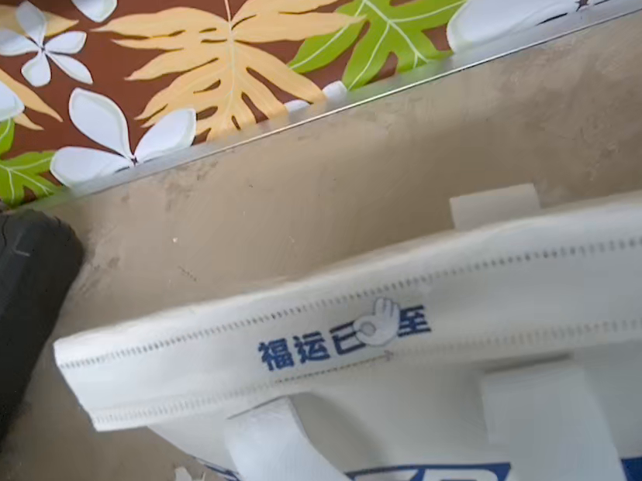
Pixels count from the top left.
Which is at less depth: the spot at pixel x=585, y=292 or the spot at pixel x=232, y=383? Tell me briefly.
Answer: It's the spot at pixel x=585, y=292.
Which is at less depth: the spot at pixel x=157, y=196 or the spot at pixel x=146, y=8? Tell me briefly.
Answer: It's the spot at pixel x=146, y=8.
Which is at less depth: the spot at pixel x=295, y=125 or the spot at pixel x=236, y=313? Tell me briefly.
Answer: It's the spot at pixel x=236, y=313.
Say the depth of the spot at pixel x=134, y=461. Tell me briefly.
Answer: It's 42.9 centimetres away.
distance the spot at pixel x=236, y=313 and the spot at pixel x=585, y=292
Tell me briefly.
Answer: I'd say 9.3 centimetres.
